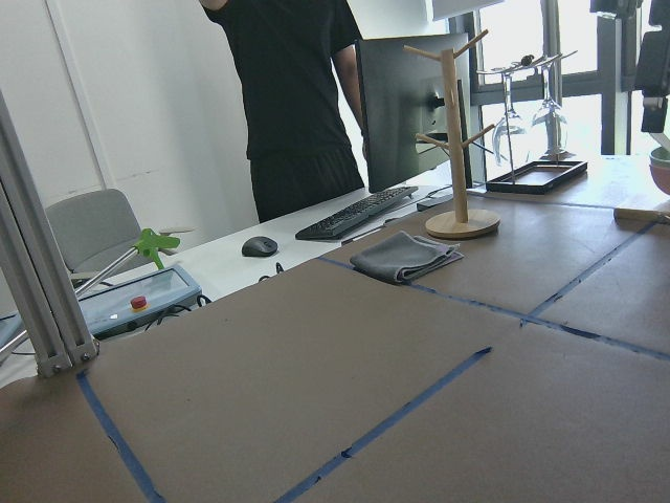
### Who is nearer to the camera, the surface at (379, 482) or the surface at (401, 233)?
surface at (379, 482)

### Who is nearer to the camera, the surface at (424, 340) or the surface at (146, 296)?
surface at (424, 340)

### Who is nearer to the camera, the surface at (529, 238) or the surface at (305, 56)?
surface at (529, 238)

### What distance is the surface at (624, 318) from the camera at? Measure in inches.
19.7

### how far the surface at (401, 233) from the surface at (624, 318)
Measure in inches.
14.7

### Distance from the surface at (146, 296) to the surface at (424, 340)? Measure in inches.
27.9

